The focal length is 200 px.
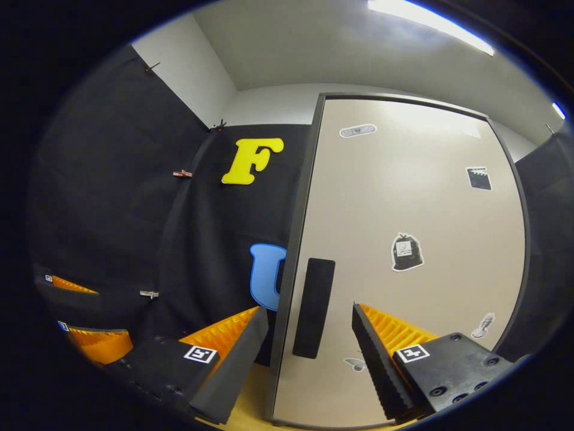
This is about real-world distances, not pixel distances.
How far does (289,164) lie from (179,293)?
836 millimetres

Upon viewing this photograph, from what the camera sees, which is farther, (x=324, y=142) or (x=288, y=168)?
(x=288, y=168)

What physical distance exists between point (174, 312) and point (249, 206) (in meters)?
0.68

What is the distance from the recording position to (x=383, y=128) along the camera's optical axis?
0.24m

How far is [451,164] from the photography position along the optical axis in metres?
0.19

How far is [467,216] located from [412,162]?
0.11 m

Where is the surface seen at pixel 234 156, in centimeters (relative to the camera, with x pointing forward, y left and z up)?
(91.3, 27.5, 33.9)

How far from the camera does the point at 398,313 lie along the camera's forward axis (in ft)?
0.52

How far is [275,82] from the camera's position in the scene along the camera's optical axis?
1603 mm

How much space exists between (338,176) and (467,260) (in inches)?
8.28

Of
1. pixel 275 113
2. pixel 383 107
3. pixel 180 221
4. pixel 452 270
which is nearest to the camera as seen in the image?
pixel 452 270

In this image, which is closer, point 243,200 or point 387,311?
point 387,311

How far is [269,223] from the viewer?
761 millimetres

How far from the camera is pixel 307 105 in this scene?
145.3 centimetres

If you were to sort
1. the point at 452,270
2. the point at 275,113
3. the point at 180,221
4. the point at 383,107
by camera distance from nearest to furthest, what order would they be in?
the point at 452,270 → the point at 383,107 → the point at 180,221 → the point at 275,113

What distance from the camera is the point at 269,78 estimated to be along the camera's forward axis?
1.54m

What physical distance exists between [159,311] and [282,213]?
2.660 feet

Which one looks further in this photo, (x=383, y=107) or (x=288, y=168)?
(x=288, y=168)

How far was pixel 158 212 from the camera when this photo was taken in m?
0.76

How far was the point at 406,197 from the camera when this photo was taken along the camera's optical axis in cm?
20.0

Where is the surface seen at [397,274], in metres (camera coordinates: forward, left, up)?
(0.176, -0.121, -0.074)

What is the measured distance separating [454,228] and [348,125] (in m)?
0.23

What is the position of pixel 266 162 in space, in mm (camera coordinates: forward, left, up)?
(859, 97, 279)
